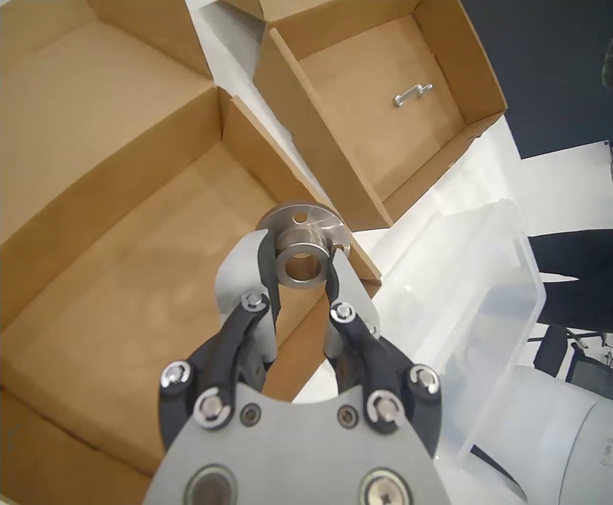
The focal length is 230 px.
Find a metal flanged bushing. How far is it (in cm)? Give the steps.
Pixel: (307, 232)
Opposite edges: (275, 254), (344, 225)
Apparent span = sqrt((344 - 275)**2 + (254 - 225)**2) = 75 px
Actual span ~ 4.2 cm
Depth = focal length * actual span / apparent span = 230 * 4.2 / 75 = 12.9 cm
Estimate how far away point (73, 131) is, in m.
0.149
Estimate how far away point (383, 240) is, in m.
0.319
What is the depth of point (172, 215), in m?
0.215
